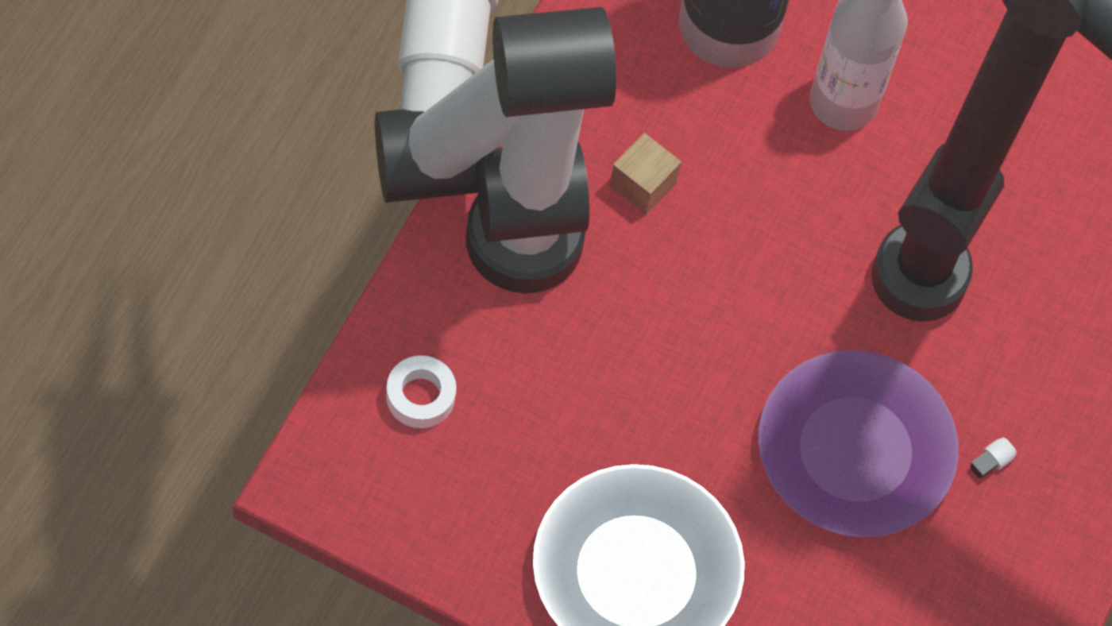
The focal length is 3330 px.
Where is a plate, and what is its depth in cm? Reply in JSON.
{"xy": [638, 552], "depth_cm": 263.9}
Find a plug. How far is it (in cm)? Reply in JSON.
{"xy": [993, 457], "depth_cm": 268.7}
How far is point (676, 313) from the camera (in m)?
2.734
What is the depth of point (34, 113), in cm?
355.4
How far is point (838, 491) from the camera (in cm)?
267.5
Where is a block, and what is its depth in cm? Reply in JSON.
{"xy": [645, 174], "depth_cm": 274.1}
